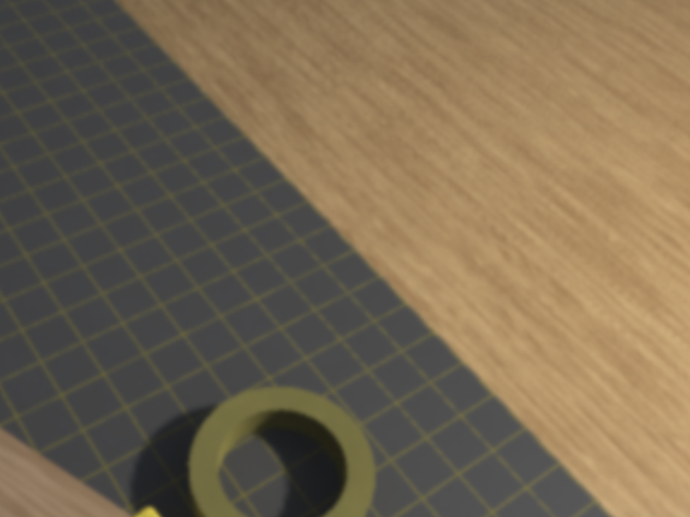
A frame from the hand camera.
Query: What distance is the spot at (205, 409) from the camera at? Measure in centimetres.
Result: roughly 45.5 cm
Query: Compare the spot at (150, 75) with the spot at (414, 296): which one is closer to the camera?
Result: the spot at (150, 75)
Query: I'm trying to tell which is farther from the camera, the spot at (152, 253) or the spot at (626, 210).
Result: the spot at (626, 210)
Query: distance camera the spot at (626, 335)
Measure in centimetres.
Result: roughly 145.4 cm
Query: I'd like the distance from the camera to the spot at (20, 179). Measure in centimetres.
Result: roughly 56.5 cm
